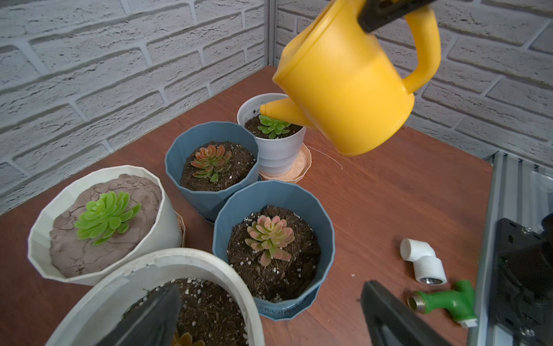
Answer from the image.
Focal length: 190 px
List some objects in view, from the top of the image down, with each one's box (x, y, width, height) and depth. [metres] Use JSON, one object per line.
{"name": "white flower pot", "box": [237, 93, 69, 83], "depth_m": 0.348}
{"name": "green succulent plant", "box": [258, 115, 33, 24], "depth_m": 0.352}
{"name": "blue flower pot", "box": [165, 121, 94, 101], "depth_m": 0.270}
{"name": "beige plant saucer", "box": [260, 144, 52, 39], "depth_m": 0.437}
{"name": "green succulent plant", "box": [191, 145, 41, 37], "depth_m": 0.303}
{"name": "white flower pot", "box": [28, 165, 154, 121], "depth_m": 0.241}
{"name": "blue flower pot", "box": [213, 180, 122, 141], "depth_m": 0.274}
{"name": "green succulent plant", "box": [73, 191, 68, 54], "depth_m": 0.226}
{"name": "green succulent plant", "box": [245, 215, 49, 51], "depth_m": 0.249}
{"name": "white plastic pipe elbow", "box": [400, 238, 47, 47], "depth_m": 0.289}
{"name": "white flower pot", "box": [46, 248, 218, 98], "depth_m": 0.172}
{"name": "green pipe fitting", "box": [408, 280, 70, 48], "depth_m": 0.278}

